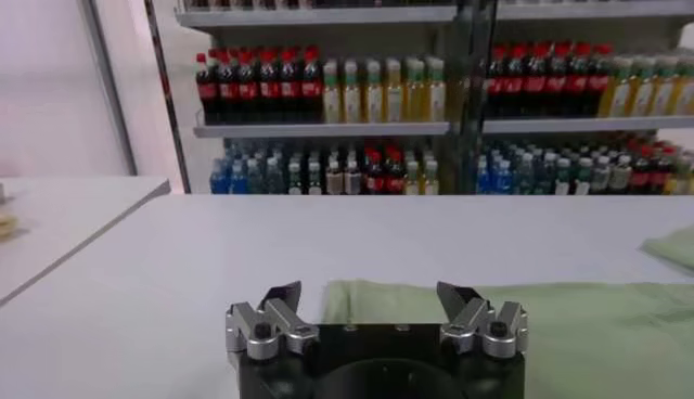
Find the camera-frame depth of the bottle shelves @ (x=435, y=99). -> About 121.2cm
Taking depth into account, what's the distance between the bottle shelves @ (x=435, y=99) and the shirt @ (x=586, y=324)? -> About 105.1cm
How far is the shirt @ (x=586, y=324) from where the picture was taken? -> About 26.7cm
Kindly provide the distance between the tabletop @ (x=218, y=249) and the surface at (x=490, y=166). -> About 118.5cm
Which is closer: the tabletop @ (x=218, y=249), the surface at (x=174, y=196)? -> The tabletop @ (x=218, y=249)
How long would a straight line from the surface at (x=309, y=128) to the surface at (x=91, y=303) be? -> About 97.9cm
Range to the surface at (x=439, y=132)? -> About 124.0cm
